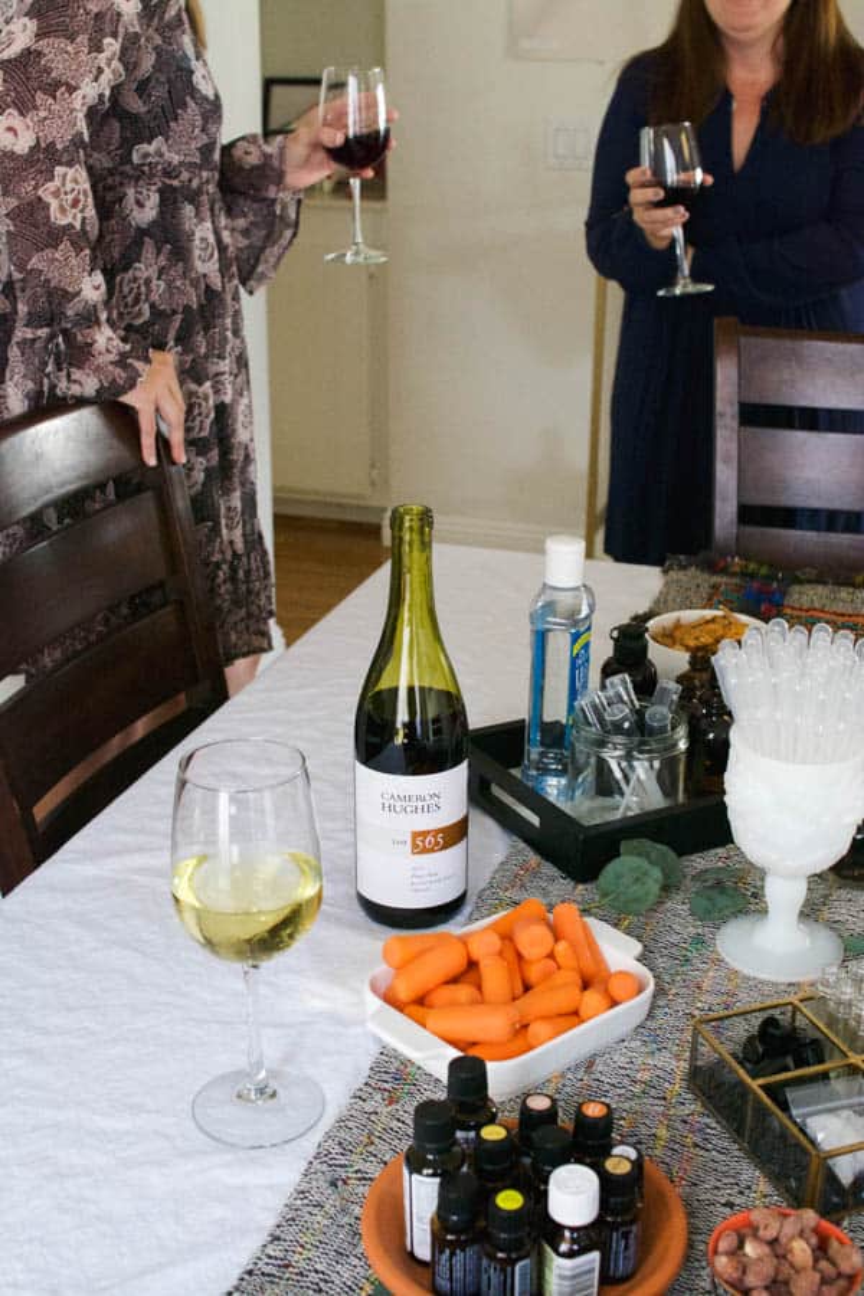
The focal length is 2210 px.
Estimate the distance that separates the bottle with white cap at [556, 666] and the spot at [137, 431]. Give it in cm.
55.8 cm
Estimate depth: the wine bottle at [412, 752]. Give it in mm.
1521 mm
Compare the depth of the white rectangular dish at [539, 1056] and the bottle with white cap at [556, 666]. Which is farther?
the bottle with white cap
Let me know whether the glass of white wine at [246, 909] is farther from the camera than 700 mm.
yes
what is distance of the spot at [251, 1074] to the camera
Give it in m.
1.369 m
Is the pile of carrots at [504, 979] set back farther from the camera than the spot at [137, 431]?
no
